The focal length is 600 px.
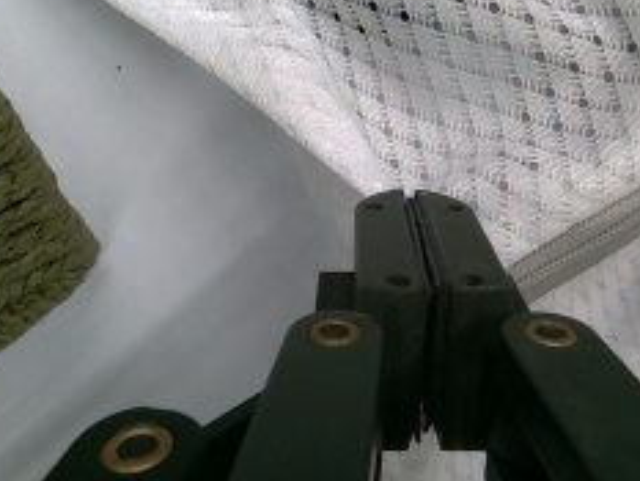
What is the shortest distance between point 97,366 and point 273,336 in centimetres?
4.4

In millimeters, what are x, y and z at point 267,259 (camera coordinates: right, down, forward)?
(-14, 5, 165)

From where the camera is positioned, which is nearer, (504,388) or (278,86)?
(504,388)

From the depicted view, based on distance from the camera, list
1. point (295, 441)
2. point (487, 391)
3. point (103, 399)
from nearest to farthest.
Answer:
point (295, 441) < point (487, 391) < point (103, 399)

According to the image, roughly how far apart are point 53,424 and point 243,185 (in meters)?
0.077

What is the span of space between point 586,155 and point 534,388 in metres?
0.066

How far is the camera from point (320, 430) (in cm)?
5.7

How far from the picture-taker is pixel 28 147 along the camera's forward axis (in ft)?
0.336

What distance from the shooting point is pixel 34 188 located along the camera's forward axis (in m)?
0.111

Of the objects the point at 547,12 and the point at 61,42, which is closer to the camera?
the point at 547,12

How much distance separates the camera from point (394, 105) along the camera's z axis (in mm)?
115

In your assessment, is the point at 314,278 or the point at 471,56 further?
the point at 314,278

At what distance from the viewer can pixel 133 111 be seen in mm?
174

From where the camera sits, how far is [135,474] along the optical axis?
57 millimetres

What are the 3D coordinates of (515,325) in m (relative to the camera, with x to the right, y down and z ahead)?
(0.024, 0.011, 0.072)

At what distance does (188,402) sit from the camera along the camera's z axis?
0.497 ft

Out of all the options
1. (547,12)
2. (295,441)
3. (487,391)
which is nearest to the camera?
(295,441)

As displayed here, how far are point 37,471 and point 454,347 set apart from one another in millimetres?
114

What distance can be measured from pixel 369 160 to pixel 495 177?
0.024m

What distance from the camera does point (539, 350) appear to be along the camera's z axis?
0.067 meters

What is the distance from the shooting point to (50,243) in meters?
0.133

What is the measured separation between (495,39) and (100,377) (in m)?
0.121

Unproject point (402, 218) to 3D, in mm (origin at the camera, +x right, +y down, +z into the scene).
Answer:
(14, -4, 96)
